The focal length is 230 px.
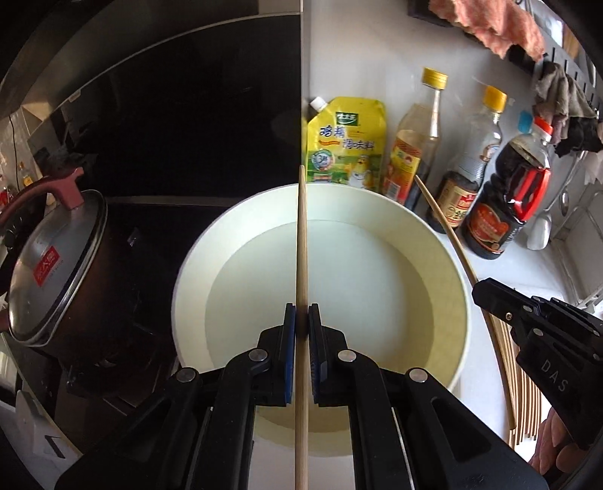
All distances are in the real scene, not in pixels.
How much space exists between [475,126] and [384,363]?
1.032 ft

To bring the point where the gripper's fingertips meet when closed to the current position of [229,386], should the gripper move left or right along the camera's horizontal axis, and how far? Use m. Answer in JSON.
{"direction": "left", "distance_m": 0.022}

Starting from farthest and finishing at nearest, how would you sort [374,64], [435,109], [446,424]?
[374,64] → [435,109] → [446,424]

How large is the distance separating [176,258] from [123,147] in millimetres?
250

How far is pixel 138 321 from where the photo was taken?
0.628 ft

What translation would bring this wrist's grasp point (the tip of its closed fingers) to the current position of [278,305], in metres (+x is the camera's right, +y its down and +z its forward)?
(-0.025, 0.022, 0.113)

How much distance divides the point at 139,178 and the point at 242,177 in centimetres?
23.1

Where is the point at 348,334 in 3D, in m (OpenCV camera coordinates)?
(0.048, 0.083, 0.223)

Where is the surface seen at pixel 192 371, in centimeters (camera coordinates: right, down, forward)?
(-3.8, 4.1, 6.6)

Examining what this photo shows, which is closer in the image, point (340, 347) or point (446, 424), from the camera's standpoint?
point (446, 424)

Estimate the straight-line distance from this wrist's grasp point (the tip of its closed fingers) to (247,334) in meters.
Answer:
0.118

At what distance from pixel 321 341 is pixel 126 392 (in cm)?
26.7

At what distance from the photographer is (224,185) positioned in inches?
13.94

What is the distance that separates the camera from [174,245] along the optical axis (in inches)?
12.78

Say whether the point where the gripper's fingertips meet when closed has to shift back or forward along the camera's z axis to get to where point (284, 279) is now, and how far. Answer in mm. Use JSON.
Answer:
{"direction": "forward", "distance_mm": 132}

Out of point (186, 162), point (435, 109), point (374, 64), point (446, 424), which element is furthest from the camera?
point (186, 162)

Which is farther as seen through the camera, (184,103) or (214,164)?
(214,164)

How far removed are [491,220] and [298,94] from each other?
332 millimetres

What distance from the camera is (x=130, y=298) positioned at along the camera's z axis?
7.32 inches

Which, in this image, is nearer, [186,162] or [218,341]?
[218,341]

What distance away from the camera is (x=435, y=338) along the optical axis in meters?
0.212

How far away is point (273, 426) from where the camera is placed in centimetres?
15.8

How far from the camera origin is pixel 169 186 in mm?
370

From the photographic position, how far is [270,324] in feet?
0.754

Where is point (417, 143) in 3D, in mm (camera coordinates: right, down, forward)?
(150, -142, 250)

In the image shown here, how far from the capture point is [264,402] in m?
0.063

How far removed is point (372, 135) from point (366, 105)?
5.0cm
